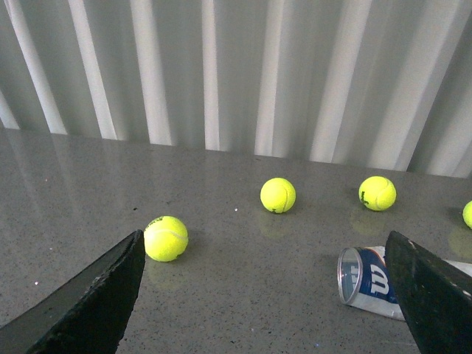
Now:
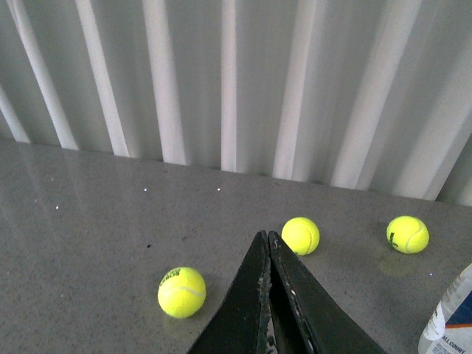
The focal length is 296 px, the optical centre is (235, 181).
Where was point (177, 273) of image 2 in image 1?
[160, 219]
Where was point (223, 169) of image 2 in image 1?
[207, 148]
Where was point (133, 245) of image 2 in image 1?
[119, 208]
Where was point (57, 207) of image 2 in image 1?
[46, 180]
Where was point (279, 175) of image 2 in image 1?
[260, 152]
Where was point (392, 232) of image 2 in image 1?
[363, 191]
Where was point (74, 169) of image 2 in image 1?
[63, 150]
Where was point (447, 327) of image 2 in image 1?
hidden
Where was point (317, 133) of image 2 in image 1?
[293, 108]
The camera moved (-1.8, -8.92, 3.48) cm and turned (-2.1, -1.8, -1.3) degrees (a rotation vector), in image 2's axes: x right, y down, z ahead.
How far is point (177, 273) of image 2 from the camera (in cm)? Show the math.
In image 1: (160, 219)
Lens distortion: small
With the camera's turn undone = (160, 219) rotated by (2.1, 1.8, 1.3) degrees = (169, 206)
Disparity in y = 206 − 273 = -67 px
Pixels from centre = 206 − 181 = 25 px
Depth = (focal length × move down − pixels from centre × move ahead) ÷ disparity = (296 × (-8.92) − 25 × 3.48) ÷ (-67) = (-2640.32 − 87) ÷ (-67) = -2727.32 ÷ (-67) = 40.7 cm
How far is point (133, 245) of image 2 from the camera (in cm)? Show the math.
In image 1: (119, 208)
Lens distortion: small
With the camera's turn undone = (119, 208) rotated by (2.1, 1.8, 1.3) degrees = (129, 194)
Disparity in y = 194 − 245 = -51 px
Pixels from centre = 194 − 181 = 13 px
Depth = (focal length × move down − pixels from centre × move ahead) ÷ disparity = (296 × (-8.92) − 13 × 3.48) ÷ (-51) = (-2640.32 − 45.24) ÷ (-51) = -2685.56 ÷ (-51) = 52.7 cm
